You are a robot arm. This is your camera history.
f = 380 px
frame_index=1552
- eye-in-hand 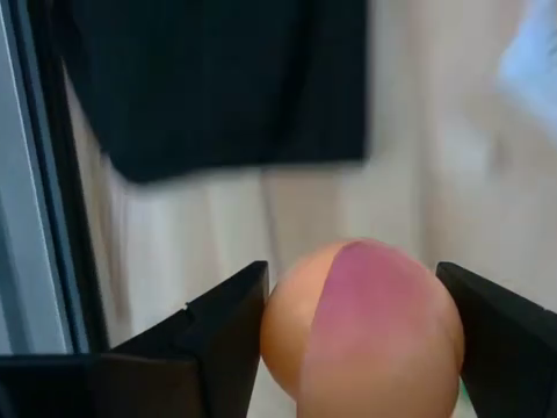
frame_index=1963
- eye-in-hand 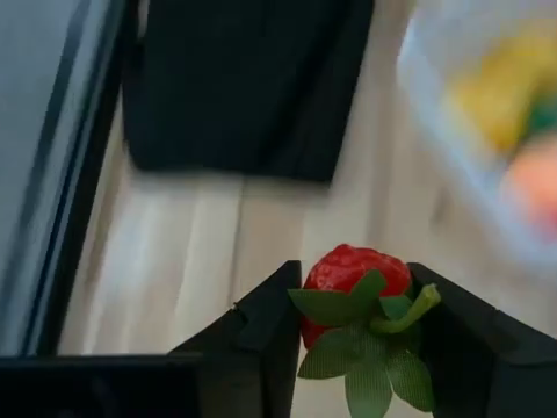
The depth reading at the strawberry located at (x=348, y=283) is 9.1 cm.
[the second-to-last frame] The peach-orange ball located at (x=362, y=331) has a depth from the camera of 7.8 cm.
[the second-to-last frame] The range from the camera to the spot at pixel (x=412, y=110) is 25.5 cm.
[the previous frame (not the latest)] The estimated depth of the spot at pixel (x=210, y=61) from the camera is 28.6 cm.
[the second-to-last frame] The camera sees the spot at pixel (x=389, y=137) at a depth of 26.4 cm.
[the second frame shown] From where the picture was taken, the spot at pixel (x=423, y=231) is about 28.4 cm away.
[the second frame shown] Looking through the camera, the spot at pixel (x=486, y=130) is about 23.8 cm away.
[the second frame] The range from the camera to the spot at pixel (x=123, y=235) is 38.5 cm.
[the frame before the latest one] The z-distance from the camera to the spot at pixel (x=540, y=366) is 5.7 cm.
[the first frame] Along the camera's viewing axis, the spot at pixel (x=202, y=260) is 32.9 cm out.
